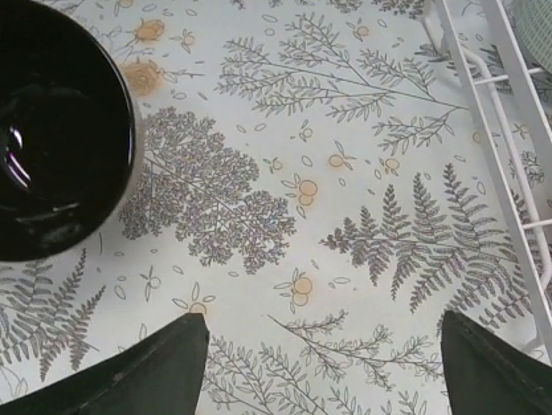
(1) Hit the black bowl at 19,200 sideways toward the farthest side edge of the frame. Which way is that, right or left?
Solution: Right
(2) Would the black bowl at 19,200 mostly fit inside a crop of the image's right half?
Solution: No
